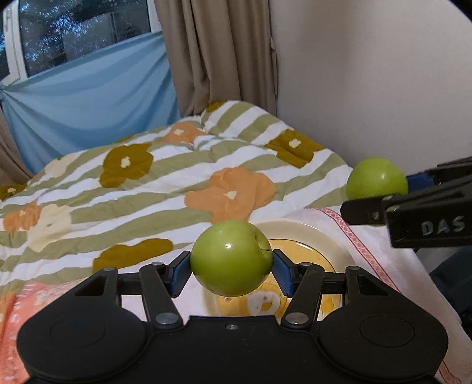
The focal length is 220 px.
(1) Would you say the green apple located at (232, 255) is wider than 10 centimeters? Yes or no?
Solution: No.
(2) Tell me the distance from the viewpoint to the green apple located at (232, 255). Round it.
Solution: The green apple located at (232, 255) sits about 12 centimeters away.
